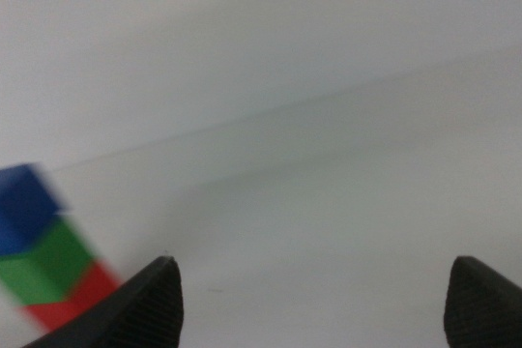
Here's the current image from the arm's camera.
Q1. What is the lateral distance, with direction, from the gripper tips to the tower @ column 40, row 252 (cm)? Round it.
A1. left: 19 centimetres

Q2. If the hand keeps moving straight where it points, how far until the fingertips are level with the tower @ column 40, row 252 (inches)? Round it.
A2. 7 inches

